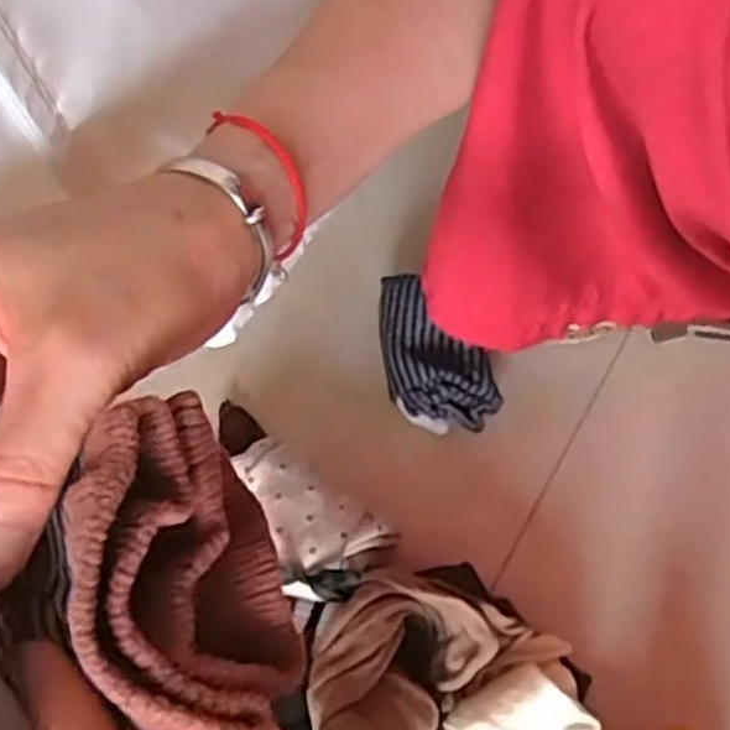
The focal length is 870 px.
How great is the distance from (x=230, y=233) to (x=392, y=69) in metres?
0.094

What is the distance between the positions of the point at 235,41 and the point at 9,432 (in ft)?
0.524

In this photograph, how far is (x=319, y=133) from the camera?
0.868 ft

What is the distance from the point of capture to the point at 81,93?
243 millimetres

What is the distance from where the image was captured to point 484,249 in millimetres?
388

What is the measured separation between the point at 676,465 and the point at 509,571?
129 mm

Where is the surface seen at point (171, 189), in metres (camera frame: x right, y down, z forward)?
(-0.054, -0.049, 0.234)

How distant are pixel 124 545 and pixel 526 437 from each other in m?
0.386

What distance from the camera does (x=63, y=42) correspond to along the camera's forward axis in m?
0.225

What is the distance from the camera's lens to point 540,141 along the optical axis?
33.4 cm

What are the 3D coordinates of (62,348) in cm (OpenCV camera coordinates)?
(-7.4, -0.5, 20.9)

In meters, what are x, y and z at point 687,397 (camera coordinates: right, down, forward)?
(0.204, 0.016, 0.577)

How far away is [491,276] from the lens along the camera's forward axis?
1.344ft

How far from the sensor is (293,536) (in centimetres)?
45.9

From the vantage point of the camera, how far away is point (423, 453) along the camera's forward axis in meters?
0.536

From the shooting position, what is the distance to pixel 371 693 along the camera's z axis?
43.1 cm
